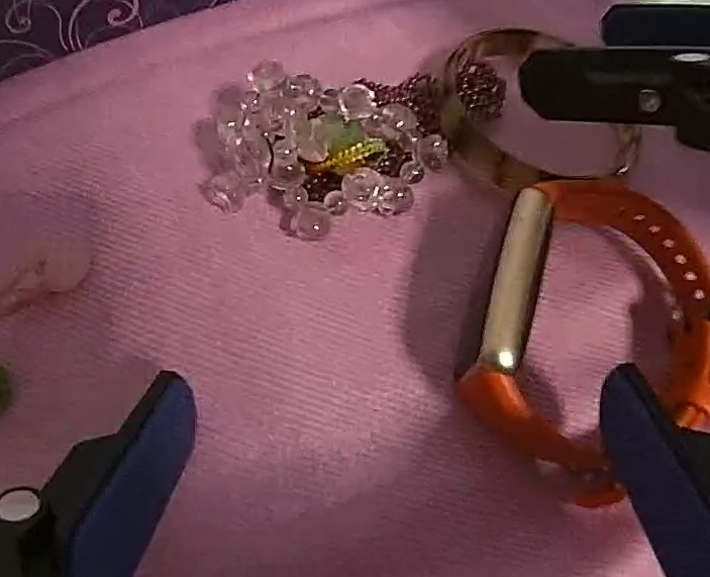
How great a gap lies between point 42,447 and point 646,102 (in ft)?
0.50

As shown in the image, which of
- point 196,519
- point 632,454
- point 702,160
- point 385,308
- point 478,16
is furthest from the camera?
point 478,16

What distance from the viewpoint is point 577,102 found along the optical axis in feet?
0.45

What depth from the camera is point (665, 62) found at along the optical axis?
0.12m

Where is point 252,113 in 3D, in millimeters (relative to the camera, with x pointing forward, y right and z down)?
(157, -27, -45)

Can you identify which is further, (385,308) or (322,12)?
(322,12)

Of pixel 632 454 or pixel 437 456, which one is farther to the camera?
pixel 437 456

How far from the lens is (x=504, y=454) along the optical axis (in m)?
0.13

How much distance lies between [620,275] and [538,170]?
0.114 feet

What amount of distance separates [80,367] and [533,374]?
102 millimetres

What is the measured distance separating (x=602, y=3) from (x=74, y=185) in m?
0.19

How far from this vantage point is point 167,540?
0.378ft

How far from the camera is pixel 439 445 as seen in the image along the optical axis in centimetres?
12.8

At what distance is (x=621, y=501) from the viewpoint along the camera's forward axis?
123 millimetres

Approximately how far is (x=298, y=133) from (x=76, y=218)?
0.06 metres

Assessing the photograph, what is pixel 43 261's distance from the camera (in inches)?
5.56

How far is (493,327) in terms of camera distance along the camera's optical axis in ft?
0.40

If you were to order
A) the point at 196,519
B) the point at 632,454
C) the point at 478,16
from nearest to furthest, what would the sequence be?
1. the point at 632,454
2. the point at 196,519
3. the point at 478,16

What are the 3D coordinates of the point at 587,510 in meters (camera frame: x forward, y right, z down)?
(0.122, 0.049, 0.049)

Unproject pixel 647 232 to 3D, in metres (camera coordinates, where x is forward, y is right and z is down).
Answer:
(0.143, 0.073, -0.013)

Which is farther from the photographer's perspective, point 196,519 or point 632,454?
point 196,519

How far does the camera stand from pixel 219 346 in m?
0.14

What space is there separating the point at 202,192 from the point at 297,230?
0.03m
